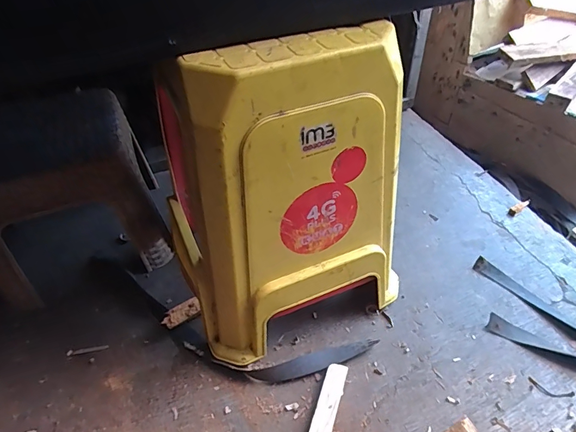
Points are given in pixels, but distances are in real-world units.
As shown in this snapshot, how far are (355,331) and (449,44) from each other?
942 mm

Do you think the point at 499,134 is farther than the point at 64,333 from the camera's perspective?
Yes

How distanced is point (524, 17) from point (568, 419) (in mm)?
1094

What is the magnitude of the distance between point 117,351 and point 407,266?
1.865ft

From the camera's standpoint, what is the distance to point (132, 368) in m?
0.674

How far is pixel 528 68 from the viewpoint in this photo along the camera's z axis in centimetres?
108.2

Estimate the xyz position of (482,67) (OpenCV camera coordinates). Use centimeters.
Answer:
(59.8, -45.2, 120.7)

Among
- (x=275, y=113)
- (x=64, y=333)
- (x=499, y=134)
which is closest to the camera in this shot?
(x=275, y=113)

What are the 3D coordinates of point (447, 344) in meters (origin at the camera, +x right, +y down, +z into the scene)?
(0.280, 0.225, 0.683)

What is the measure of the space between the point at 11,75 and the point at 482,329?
0.754 meters

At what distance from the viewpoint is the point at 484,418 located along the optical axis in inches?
23.45

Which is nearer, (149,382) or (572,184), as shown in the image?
(149,382)

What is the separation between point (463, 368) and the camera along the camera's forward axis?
0.652 metres

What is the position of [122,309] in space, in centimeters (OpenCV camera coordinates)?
(-30.8, 17.6, 75.3)

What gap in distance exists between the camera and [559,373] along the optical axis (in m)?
0.636

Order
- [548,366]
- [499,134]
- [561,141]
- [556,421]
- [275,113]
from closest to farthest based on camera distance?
[275,113] → [556,421] → [548,366] → [561,141] → [499,134]

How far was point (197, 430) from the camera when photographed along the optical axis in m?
0.604

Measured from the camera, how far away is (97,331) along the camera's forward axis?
726 mm

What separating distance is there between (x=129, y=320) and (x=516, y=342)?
0.691 metres

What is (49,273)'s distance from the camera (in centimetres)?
79.7

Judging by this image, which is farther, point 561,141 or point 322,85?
point 561,141

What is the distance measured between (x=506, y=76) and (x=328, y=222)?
0.888m

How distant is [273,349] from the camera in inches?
27.12
